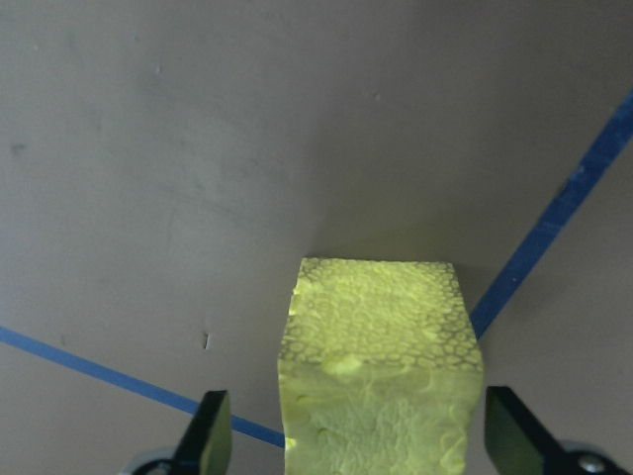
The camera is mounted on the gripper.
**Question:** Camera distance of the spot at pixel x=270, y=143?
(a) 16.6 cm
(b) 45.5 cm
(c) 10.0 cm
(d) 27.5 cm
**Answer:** (a) 16.6 cm

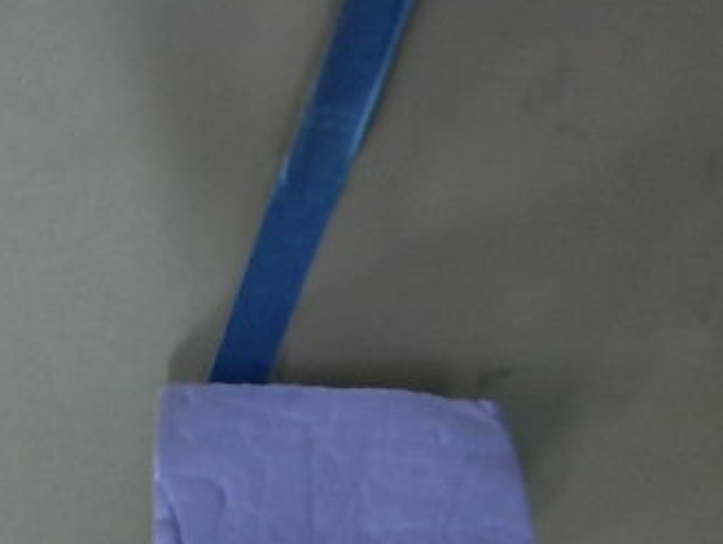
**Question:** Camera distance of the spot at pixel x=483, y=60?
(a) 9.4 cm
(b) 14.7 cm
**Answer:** (b) 14.7 cm

